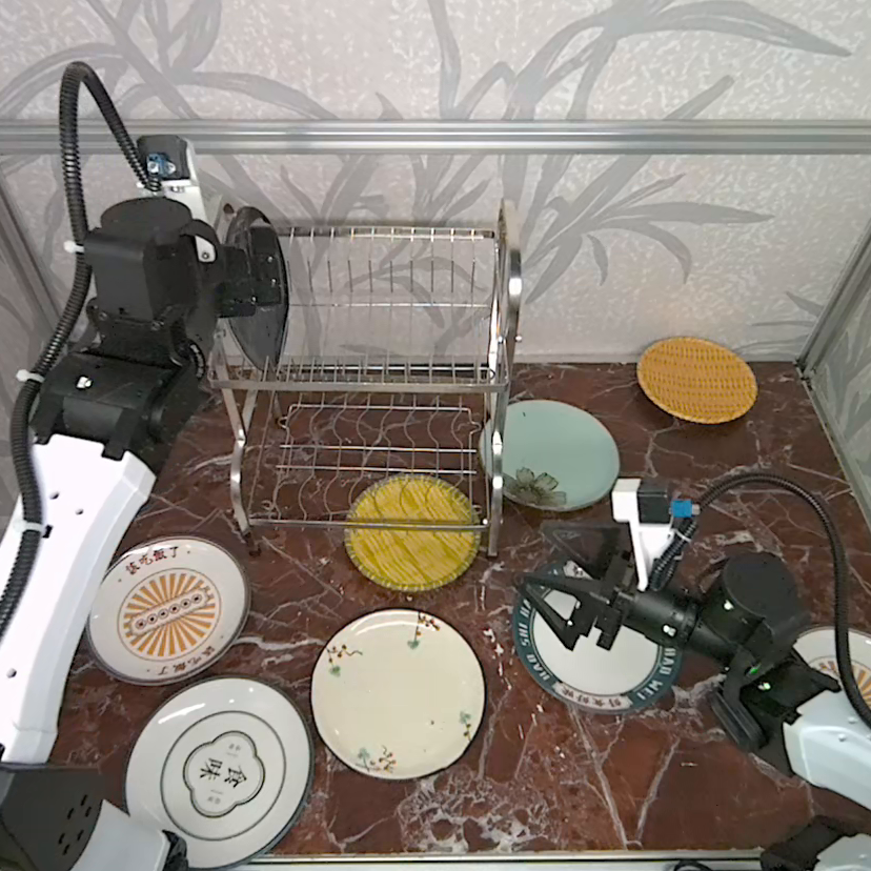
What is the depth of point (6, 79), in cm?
93.0
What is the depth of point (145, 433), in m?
0.494
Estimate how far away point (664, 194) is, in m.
1.069
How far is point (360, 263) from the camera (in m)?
1.143
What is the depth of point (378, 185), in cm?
105.4
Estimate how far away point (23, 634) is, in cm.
42.9
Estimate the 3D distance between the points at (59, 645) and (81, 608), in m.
0.023
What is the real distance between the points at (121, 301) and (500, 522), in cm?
58.6
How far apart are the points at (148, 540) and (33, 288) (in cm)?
41.7
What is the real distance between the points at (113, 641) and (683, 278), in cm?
94.9
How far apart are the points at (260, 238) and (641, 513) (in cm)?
39.3
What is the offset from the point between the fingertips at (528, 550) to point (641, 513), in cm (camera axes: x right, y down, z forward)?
8.5, -4.3, -7.4
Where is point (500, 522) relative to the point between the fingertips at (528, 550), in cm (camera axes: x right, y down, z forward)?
-0.1, -0.1, 22.4
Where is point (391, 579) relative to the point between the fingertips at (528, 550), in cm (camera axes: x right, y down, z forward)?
-13.6, 7.3, 24.4
